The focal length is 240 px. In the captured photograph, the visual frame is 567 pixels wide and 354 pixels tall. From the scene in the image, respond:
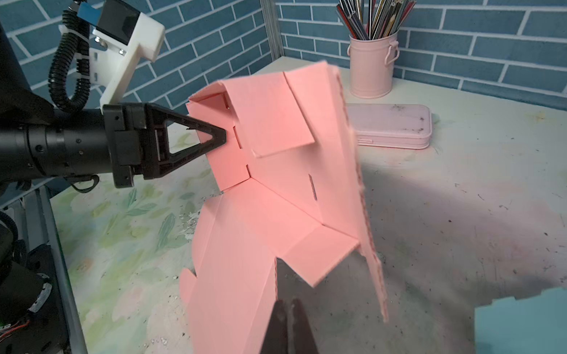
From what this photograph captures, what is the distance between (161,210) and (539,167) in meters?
0.58

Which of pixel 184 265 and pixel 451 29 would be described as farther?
pixel 451 29

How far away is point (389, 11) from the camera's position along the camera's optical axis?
41.9 centimetres

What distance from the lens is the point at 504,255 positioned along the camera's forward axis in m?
0.28

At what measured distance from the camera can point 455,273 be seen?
0.27m

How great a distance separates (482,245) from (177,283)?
0.38 meters

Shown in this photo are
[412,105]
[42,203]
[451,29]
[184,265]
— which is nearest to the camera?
[184,265]

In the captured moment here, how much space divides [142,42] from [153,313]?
0.29 m

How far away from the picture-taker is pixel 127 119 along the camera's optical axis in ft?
0.66

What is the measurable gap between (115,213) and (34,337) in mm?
188

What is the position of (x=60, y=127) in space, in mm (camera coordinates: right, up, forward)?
(-183, 39, 201)

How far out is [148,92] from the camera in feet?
2.08

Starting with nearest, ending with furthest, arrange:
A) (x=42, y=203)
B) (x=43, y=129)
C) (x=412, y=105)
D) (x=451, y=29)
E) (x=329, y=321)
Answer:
(x=43, y=129) → (x=329, y=321) → (x=412, y=105) → (x=451, y=29) → (x=42, y=203)

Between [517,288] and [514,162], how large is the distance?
19.1 cm

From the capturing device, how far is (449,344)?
0.767 feet

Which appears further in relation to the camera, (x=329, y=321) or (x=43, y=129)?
(x=329, y=321)

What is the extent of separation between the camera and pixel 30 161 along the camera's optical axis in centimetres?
19.7

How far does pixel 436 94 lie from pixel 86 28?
1.875 feet

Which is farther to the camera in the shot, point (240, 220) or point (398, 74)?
point (398, 74)

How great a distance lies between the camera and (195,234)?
12.58 inches

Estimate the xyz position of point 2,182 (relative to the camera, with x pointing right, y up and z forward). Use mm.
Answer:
(-234, -4, 206)

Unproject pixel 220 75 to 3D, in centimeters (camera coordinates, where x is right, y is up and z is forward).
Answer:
(-19.4, 29.5, 75.6)

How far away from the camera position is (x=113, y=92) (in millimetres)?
211
